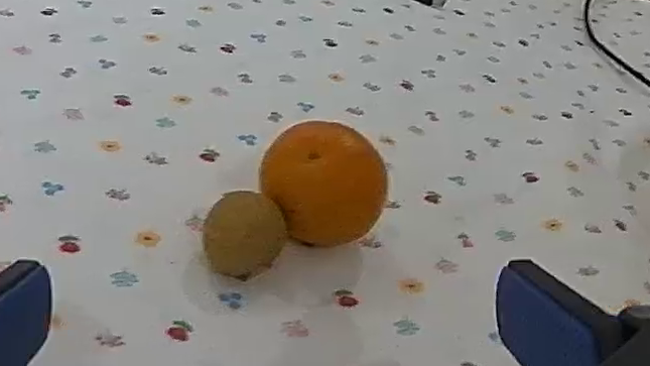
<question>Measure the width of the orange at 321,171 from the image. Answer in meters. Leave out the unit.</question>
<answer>0.036</answer>
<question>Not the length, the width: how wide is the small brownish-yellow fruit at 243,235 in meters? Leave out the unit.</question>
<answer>0.026</answer>
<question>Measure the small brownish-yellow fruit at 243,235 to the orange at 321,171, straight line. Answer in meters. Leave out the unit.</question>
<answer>0.033</answer>
